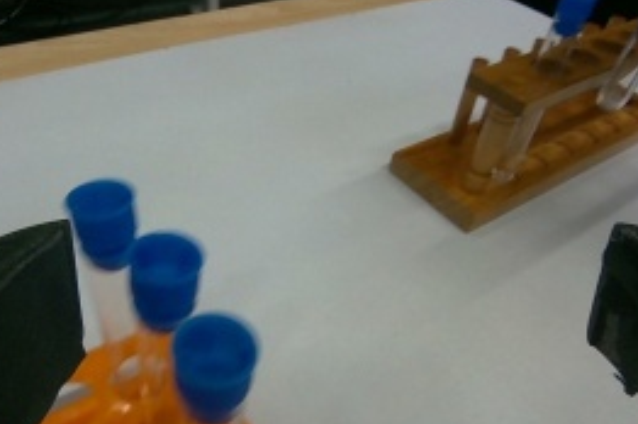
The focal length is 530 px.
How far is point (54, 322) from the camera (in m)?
0.08
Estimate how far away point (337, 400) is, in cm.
22.2
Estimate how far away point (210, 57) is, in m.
0.43
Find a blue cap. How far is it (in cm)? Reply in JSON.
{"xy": [215, 339], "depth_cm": 10.0}
